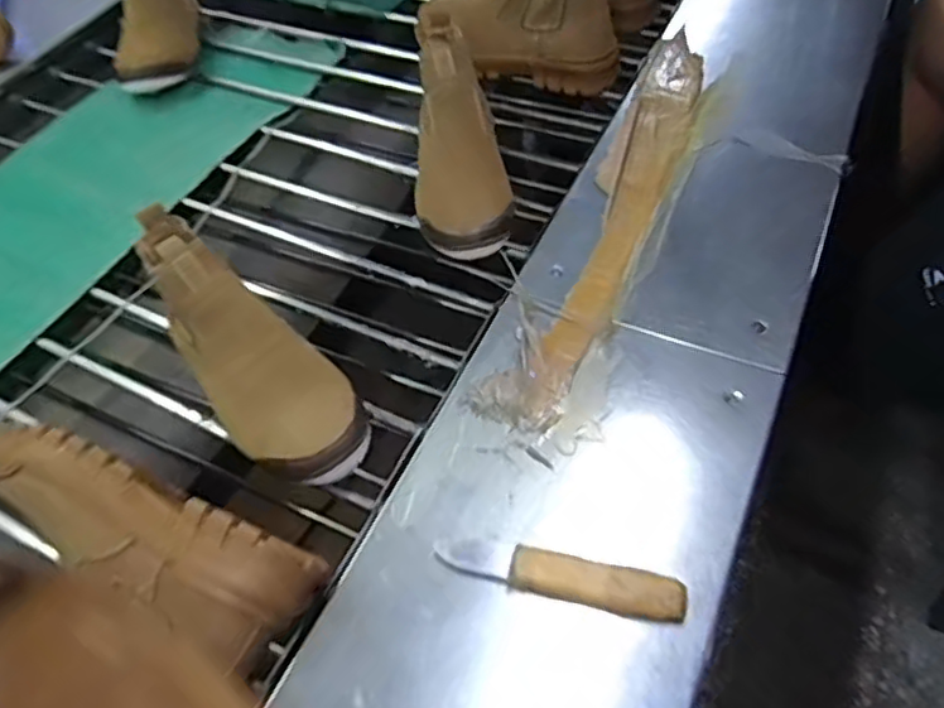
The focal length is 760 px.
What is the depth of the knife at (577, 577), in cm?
50.1
